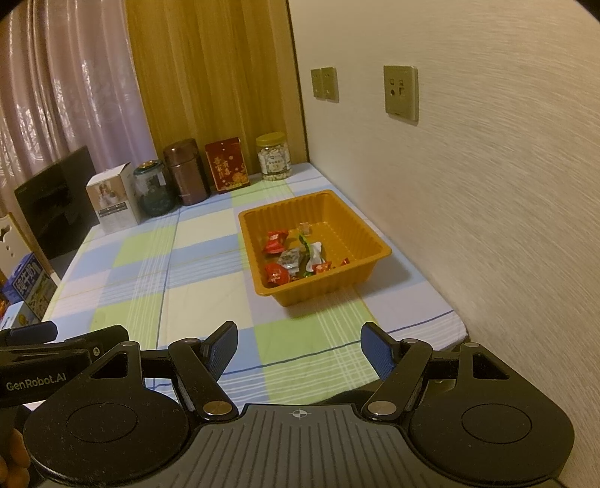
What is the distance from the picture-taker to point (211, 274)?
1.759 feet

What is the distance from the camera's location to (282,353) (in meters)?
0.374

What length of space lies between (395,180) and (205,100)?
645 mm

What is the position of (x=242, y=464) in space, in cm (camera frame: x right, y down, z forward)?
(-1.0, 3.7, 4.1)

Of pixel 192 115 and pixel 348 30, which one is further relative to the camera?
pixel 192 115

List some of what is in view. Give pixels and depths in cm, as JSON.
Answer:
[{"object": "snacks", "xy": [294, 257], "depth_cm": 48.6}]

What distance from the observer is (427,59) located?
26.9 cm

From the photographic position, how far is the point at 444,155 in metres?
0.320

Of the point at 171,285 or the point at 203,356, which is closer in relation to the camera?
the point at 203,356

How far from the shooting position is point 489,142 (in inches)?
9.32

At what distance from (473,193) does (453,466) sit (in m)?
0.338

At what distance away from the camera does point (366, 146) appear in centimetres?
52.8

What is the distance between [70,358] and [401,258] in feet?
1.639

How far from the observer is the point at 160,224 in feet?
2.478

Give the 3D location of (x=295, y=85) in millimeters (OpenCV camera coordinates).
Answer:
(-9, -568, 786)

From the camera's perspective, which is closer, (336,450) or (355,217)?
(336,450)

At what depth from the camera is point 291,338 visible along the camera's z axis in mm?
392

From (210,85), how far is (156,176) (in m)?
0.328
